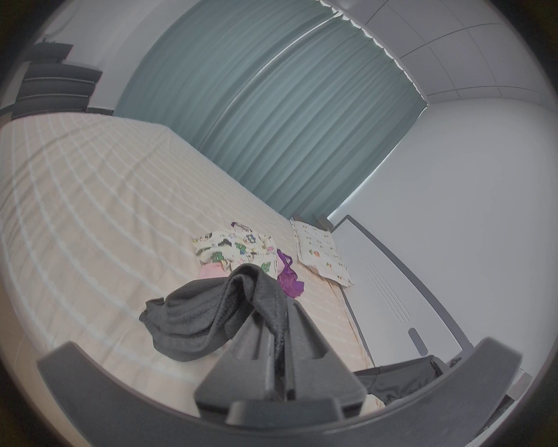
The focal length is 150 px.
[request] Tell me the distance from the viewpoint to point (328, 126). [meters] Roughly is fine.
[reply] 1.4 metres
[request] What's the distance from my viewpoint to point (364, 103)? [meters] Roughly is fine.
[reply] 1.3 metres
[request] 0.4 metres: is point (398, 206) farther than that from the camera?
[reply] yes
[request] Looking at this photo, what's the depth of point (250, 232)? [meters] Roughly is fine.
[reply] 0.6 metres
